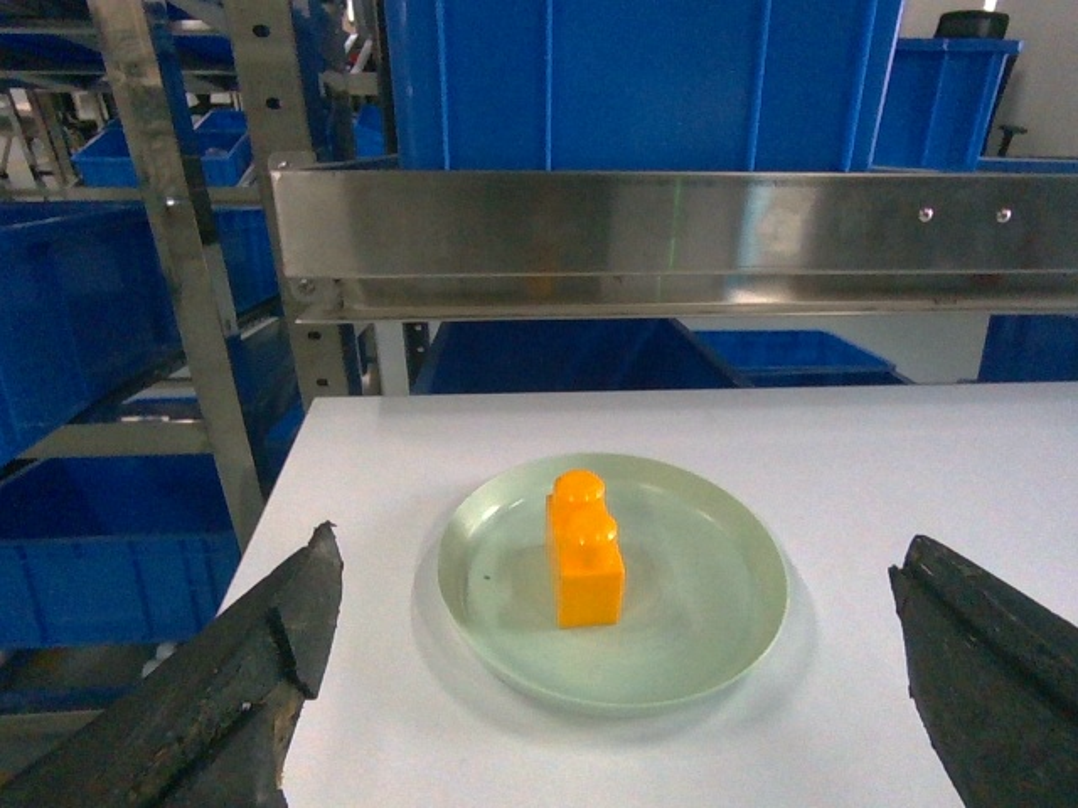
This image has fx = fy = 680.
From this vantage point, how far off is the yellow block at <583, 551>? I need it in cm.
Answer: 31.9 centimeters
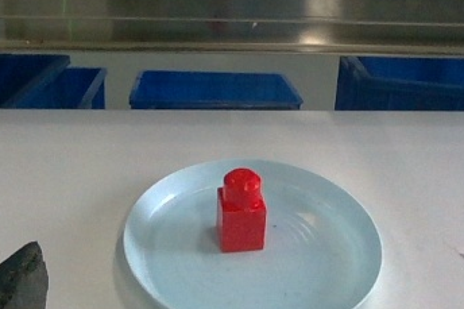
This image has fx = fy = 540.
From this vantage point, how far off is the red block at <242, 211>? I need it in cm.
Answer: 37.3 centimeters
